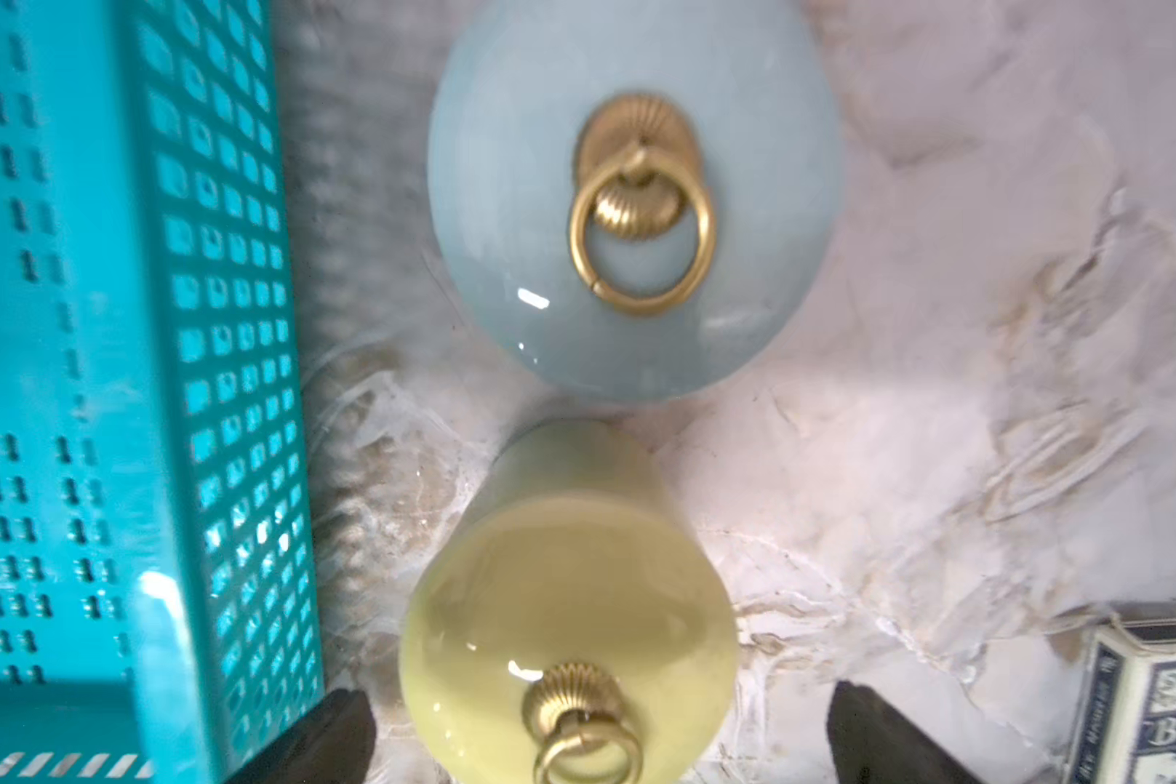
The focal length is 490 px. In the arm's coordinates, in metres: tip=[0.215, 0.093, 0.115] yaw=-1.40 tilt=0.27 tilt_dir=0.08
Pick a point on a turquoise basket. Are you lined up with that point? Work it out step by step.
Turquoise basket: pixel (160, 586)
Spot straight below the gripper: (605, 685)
Error right in the picture ~ -0.093 m
Error up in the picture ~ 0.018 m
Picture right, in the arm's axes = (cos(yaw), sin(yaw)) = (cos(-1.40), sin(-1.40)) = (0.170, -0.985)
Picture up, in the arm's axes = (-sin(yaw), cos(yaw)) = (0.985, 0.170)
Move = error right * picture right + error up * picture up = -0.093 * (0.170, -0.985) + 0.018 * (0.985, 0.170) = (0.002, 0.095) m
New position = tip + move = (0.215, 0.093) + (0.002, 0.095) = (0.217, 0.188) m
Distance to move = sqrt(0.002**2 + 0.095**2) = 0.095 m
Lined up (within 0.02 m)? 0.095 >= 0.02, so no
